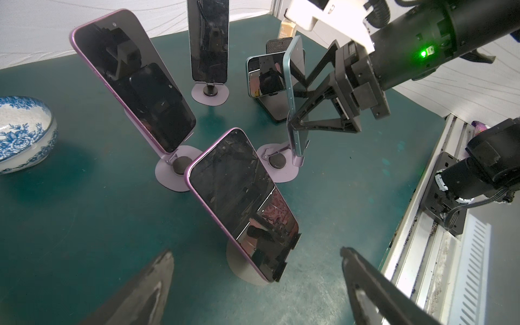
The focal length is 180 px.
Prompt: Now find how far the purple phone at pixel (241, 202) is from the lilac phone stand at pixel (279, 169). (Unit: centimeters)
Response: about 18.0 centimeters

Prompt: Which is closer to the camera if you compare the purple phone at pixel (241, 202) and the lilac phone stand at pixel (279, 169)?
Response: the purple phone

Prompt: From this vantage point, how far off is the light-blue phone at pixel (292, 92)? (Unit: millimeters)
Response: about 236 millimeters

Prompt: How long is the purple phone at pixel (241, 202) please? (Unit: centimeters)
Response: about 15.0 centimeters

